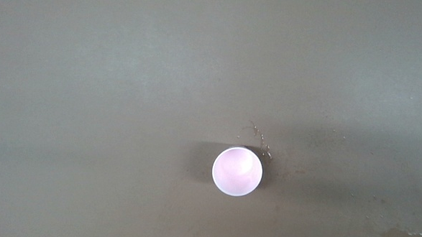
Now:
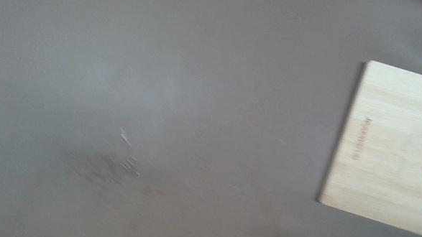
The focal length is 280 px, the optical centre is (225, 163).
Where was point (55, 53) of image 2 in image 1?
[168, 59]
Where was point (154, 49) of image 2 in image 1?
[270, 33]
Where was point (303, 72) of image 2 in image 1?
out of view
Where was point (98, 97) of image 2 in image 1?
[221, 94]
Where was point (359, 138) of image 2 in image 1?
out of view
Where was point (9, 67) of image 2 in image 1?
[124, 84]
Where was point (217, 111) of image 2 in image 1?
[344, 83]
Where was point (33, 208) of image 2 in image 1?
[178, 213]
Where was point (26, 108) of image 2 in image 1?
[150, 121]
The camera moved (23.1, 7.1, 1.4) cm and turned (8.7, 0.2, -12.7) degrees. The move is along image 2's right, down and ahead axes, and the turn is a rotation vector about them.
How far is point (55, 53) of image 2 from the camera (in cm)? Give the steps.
Match in image 1: (168, 59)
Lens distortion: small
Without the rotation = (168, 59) rotated by (-8.7, -0.2, 12.7) degrees = (188, 95)
Parallax in x = 188 − 55 = 133 px
Pixels from centre = 188 − 225 = -37 px
Depth = (focal length × move right − pixels from centre × move ahead) / parallax = (280 × 23.1 − (-37) × 1.4) / 133 = (6468 − (-51.8)) / 133 = 6519.8 / 133 = 49.0 cm
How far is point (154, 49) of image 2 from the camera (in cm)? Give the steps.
Match in image 1: (270, 33)
Lens distortion: small
Without the rotation = (270, 33) rotated by (-8.7, -0.2, 12.7) degrees = (288, 93)
Parallax in x = 288 − 154 = 134 px
Pixels from centre = 288 − 225 = 63 px
Depth = (focal length × move right − pixels from centre × move ahead) / parallax = (280 × 23.1 − 63 × 1.4) / 134 = (6468 − 88.2) / 134 = 6379.8 / 134 = 47.6 cm
